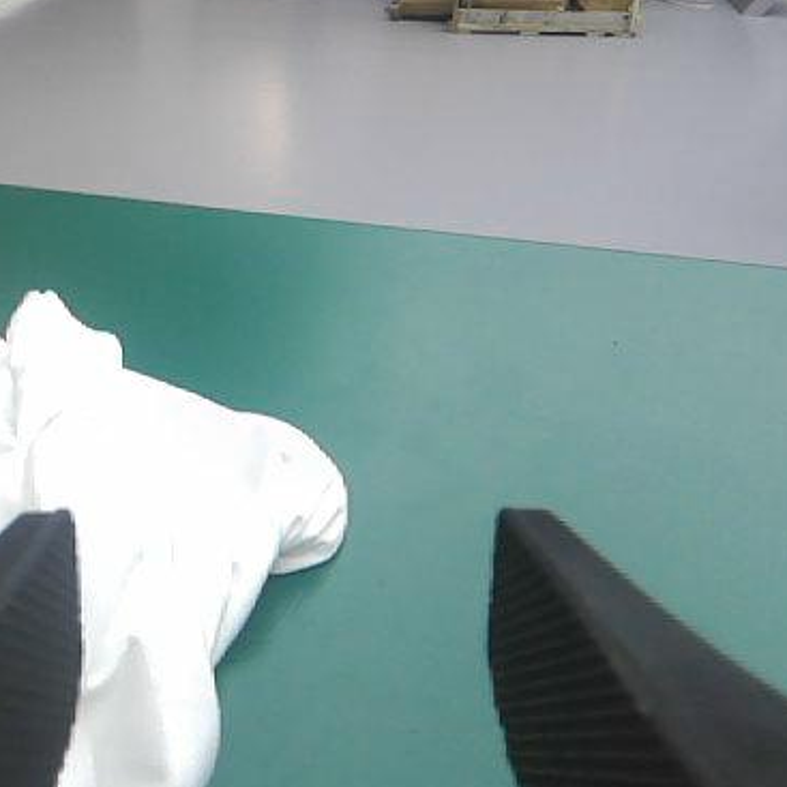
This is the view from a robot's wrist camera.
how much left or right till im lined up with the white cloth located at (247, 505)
Left: 1.1 cm.
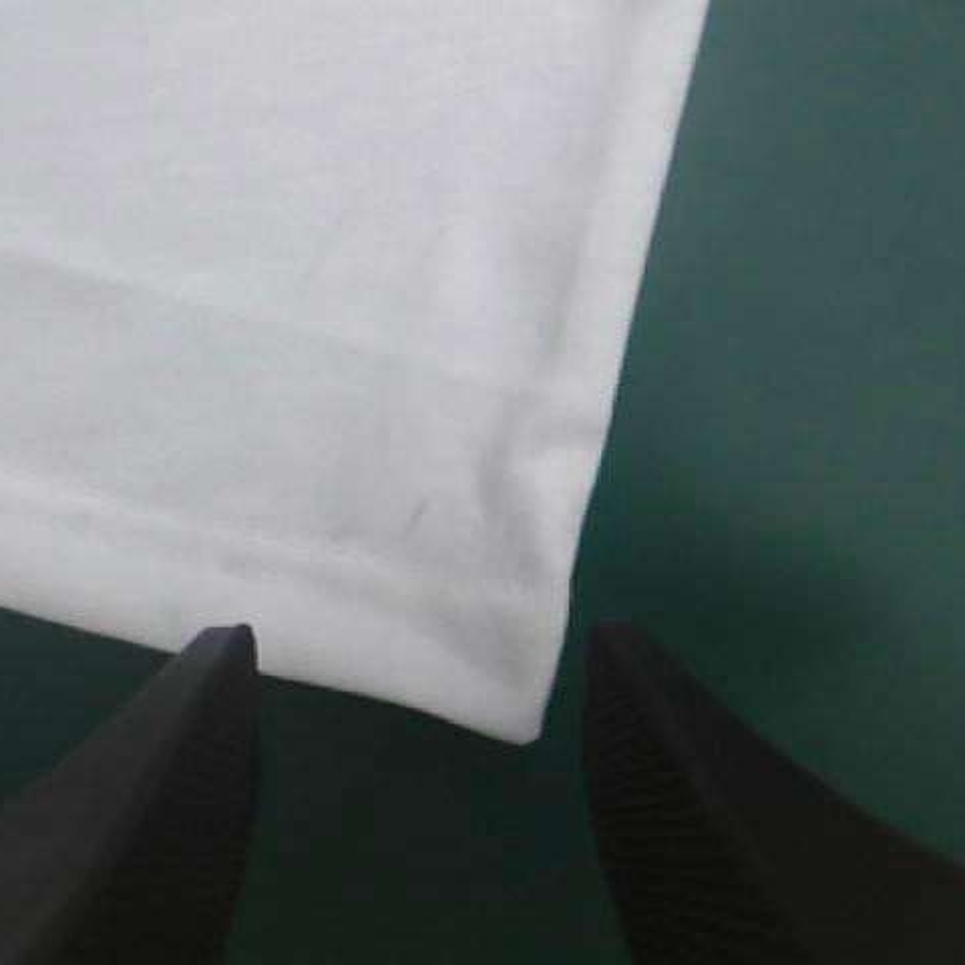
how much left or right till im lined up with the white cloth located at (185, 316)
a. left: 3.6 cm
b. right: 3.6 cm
a
